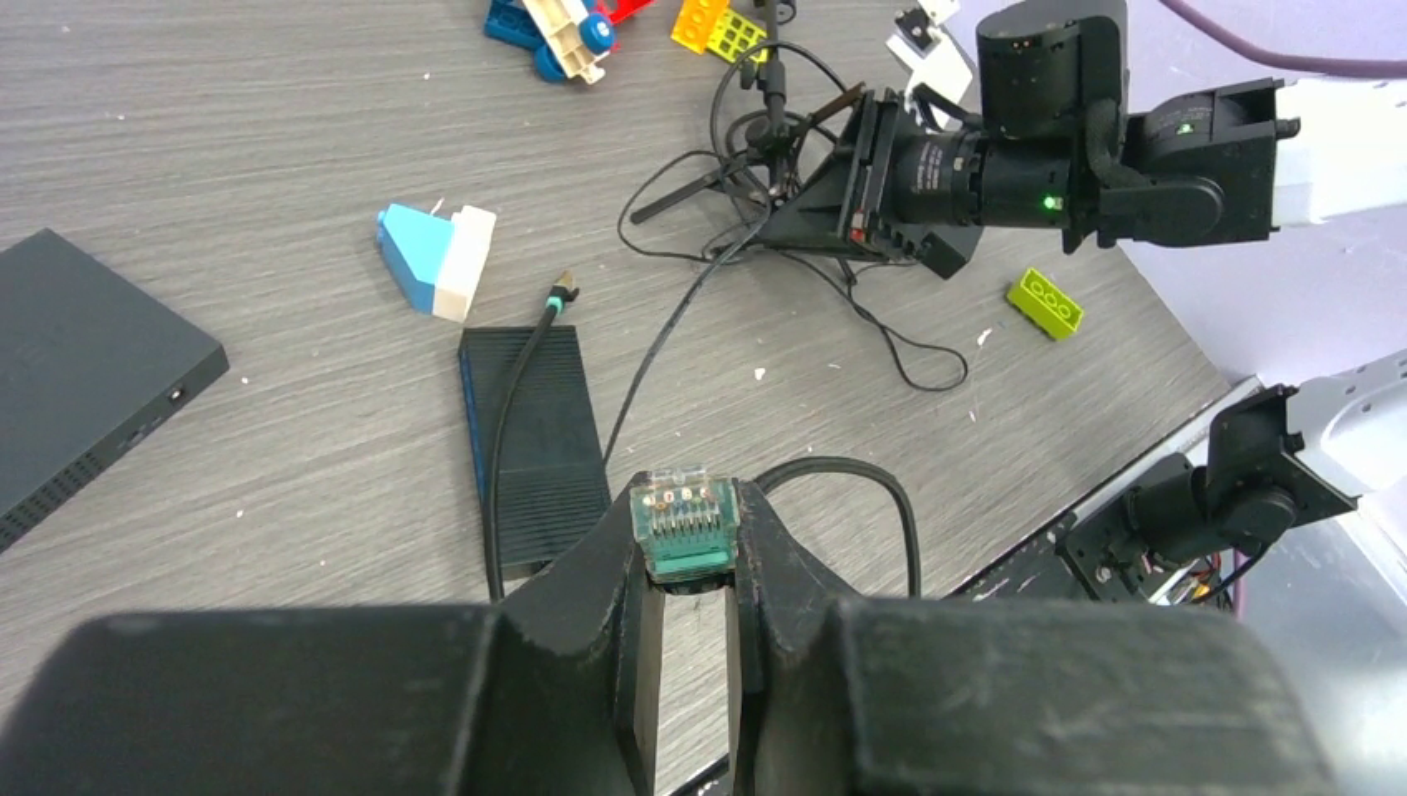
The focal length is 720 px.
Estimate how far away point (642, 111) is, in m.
0.579
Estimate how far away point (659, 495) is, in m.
0.118
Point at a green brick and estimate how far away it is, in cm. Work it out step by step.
Pixel: (1032, 294)
Edges: (1019, 282), (1074, 330)
Span in the image = sqrt((1074 - 1019)**2 + (330 - 282)**2) = 73 px
Real span ~ 6.3 cm
Depth = focal length * real span / span in the image = 720 * 6.3 / 73 = 62.1 cm
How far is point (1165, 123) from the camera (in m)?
0.366
